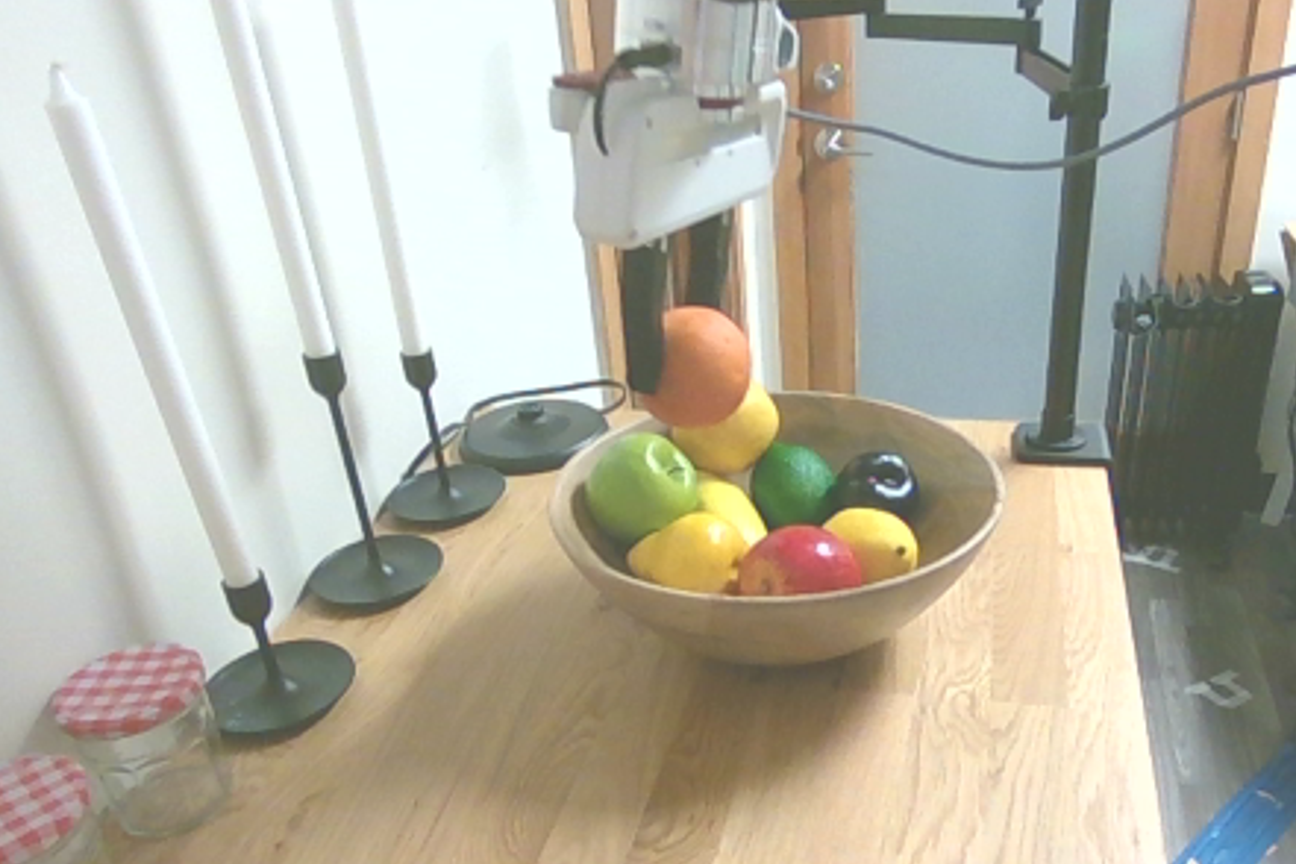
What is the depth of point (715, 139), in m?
0.668
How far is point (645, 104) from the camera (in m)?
0.581
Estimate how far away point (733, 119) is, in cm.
68.2
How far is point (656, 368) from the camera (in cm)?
69.6
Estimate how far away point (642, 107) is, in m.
0.580
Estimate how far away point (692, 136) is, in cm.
64.1
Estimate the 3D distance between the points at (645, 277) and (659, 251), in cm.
1.8
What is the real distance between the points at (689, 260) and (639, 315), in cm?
7.4
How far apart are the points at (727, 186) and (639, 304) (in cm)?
9.1
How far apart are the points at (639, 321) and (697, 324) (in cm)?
7.4
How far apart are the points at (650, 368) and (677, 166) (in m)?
0.123
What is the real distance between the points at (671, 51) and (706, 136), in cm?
6.0
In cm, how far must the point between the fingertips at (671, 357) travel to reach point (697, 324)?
3.2
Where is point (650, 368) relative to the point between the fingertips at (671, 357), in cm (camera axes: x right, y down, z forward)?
-1.1, 1.2, -3.4
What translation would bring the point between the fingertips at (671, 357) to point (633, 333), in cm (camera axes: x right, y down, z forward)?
-2.1, -0.8, -4.3
